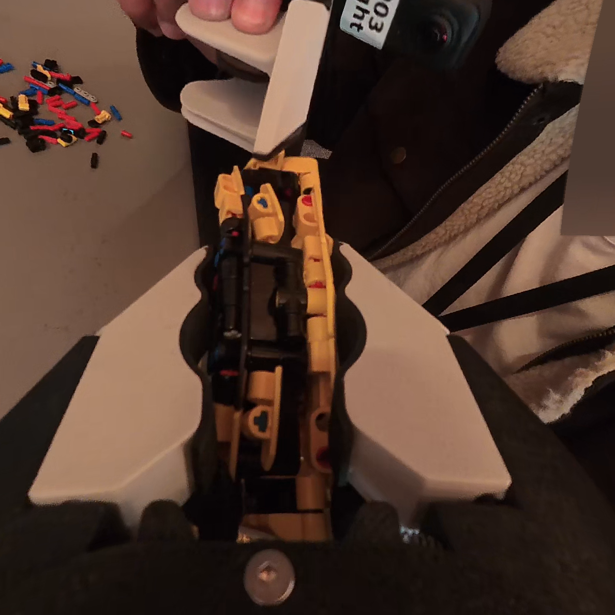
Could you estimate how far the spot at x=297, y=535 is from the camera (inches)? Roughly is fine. It's about 4 in away.
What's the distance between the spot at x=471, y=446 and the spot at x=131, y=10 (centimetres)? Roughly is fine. Straight line: 23 cm.
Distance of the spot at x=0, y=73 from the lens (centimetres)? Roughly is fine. I'd say 37 cm.
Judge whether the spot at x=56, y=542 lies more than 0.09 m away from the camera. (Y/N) N.
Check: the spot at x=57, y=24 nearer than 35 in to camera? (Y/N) Y.
